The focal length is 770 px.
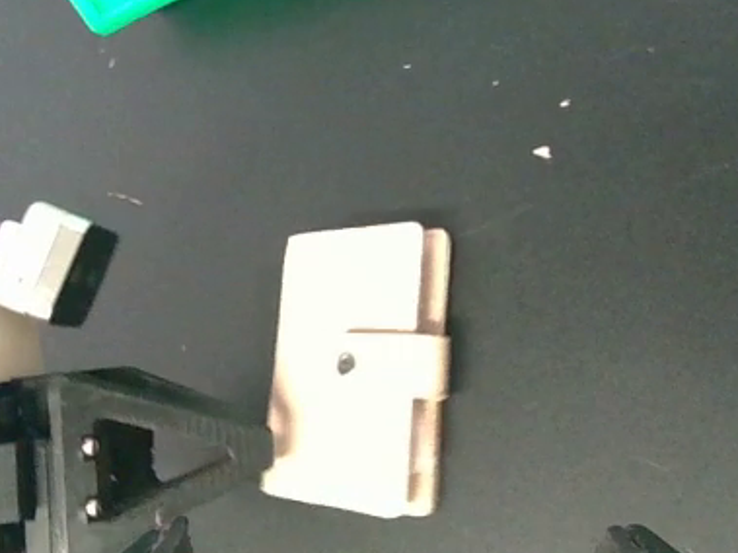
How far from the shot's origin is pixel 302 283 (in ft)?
1.010

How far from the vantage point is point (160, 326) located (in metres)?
0.403

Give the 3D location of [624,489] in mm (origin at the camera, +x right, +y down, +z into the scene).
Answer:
(76, 64, 224)

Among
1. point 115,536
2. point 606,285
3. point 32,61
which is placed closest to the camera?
point 606,285

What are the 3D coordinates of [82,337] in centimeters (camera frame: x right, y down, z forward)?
(-17.2, 3.7, 45.8)

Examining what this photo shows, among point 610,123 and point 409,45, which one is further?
point 409,45

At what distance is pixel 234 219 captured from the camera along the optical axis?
37.6 cm

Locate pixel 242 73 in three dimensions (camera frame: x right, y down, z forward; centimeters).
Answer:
(-6.5, -10.4, 39.3)

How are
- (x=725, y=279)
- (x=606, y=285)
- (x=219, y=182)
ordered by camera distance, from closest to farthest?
1. (x=725, y=279)
2. (x=606, y=285)
3. (x=219, y=182)

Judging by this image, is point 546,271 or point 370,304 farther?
point 370,304

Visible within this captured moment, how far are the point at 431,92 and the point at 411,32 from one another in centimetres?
3.2

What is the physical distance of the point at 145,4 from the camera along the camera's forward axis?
0.413 meters

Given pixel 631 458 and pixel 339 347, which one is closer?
pixel 631 458

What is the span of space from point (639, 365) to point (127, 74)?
37.1cm

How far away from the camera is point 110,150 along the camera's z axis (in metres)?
0.474

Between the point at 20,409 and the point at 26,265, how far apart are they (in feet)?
0.172

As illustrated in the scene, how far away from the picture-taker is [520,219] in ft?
0.872

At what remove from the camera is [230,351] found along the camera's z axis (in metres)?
0.360

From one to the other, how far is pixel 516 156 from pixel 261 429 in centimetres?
13.5

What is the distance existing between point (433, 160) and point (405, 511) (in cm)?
13.2

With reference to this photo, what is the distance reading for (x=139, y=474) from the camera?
311mm

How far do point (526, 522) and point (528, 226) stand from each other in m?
0.099

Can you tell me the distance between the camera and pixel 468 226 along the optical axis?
28.0cm
